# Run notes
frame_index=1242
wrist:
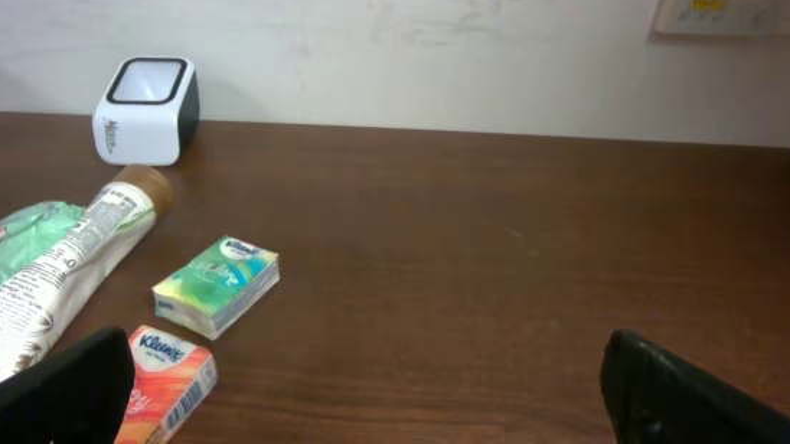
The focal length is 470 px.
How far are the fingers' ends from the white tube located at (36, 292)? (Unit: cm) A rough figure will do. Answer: 28 centimetres.
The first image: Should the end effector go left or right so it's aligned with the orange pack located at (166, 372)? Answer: Left.
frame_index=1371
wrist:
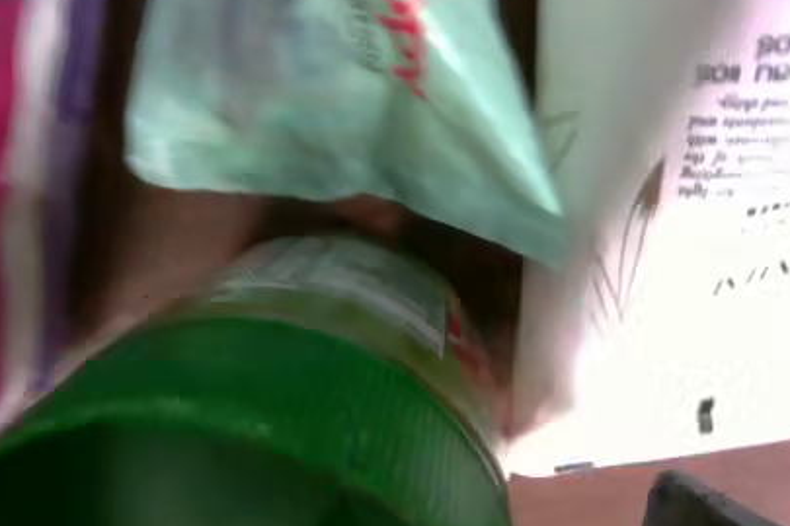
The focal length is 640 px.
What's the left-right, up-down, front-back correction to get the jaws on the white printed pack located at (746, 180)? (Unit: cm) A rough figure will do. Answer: 6 centimetres to the right, then 5 centimetres up, then 1 centimetre forward.
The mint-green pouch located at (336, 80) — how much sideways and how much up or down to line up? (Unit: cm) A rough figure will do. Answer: 0 centimetres to the right, then 6 centimetres up.
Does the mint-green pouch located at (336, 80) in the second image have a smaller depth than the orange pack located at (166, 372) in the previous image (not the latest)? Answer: Yes.
